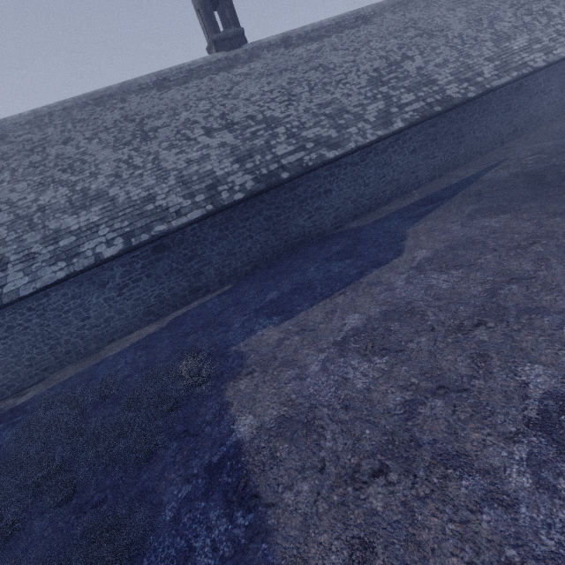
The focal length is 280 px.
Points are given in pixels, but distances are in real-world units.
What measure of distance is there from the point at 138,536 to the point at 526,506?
471cm

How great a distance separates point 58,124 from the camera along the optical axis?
40.5 feet

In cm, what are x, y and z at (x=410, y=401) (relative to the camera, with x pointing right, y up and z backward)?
(201, -187, -445)

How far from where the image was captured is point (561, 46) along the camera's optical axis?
582 inches

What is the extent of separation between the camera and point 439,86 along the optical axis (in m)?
13.3

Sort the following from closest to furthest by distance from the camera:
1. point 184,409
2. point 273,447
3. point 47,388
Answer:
point 273,447 < point 184,409 < point 47,388

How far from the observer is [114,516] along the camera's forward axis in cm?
414

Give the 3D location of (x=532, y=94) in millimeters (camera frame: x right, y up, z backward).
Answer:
(12895, 9711, -14555)

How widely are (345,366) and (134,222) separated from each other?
28.7ft

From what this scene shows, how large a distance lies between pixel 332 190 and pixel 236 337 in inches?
300

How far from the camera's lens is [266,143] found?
461 inches

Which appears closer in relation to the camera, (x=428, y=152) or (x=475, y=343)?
(x=475, y=343)

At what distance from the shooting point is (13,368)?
954cm

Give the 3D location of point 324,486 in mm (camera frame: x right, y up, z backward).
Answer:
(568, -2769, -3828)

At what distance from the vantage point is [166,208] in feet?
33.8

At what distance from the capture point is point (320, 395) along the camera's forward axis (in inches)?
202

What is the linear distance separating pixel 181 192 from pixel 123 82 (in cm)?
772

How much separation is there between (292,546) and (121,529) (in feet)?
7.95

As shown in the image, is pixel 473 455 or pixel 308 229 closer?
pixel 473 455

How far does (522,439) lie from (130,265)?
1083 cm

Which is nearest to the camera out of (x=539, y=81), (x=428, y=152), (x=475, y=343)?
(x=475, y=343)

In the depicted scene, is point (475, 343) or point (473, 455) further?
point (475, 343)

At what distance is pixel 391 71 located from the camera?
13922 mm
